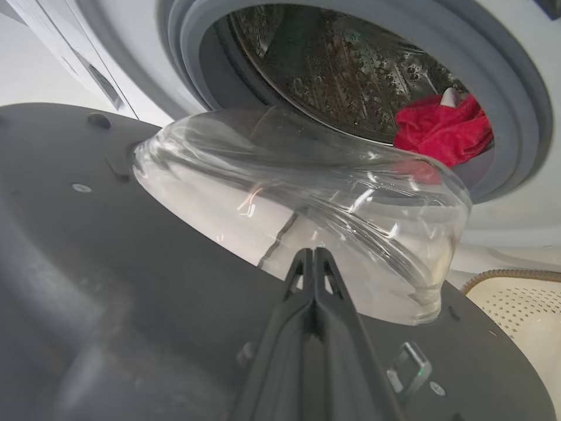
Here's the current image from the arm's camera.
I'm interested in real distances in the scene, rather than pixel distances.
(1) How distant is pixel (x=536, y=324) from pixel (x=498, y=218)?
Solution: 27.7 cm
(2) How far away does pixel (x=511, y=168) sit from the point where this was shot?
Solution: 21.1 cm
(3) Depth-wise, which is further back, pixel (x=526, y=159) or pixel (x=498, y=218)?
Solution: pixel (x=498, y=218)
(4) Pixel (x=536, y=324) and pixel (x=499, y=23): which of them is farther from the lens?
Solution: pixel (x=536, y=324)
